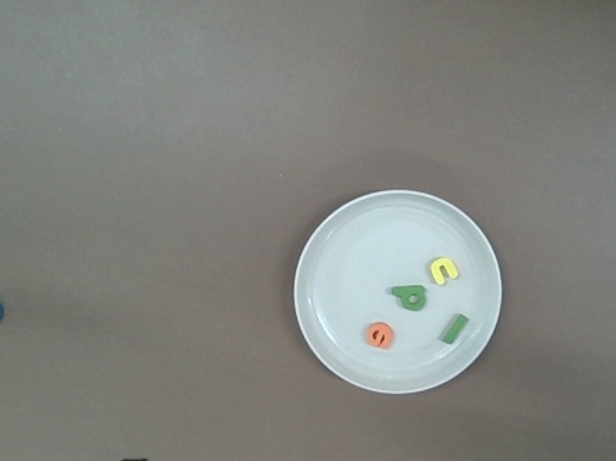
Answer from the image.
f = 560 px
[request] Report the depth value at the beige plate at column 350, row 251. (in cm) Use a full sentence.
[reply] Measured from the camera, the beige plate at column 350, row 251 is 54.0 centimeters away.
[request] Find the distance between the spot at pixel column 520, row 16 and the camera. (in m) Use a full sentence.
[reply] The estimated depth of the spot at pixel column 520, row 16 from the camera is 0.513 meters.
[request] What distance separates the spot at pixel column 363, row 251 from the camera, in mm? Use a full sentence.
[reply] The depth of the spot at pixel column 363, row 251 is 539 millimeters.
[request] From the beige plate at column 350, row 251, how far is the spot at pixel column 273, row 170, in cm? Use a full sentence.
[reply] Between the beige plate at column 350, row 251 and the spot at pixel column 273, row 170, the distance is 10.9 centimeters.
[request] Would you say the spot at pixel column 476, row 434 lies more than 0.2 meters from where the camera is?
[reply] Yes.
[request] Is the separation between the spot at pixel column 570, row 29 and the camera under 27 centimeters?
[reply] No.
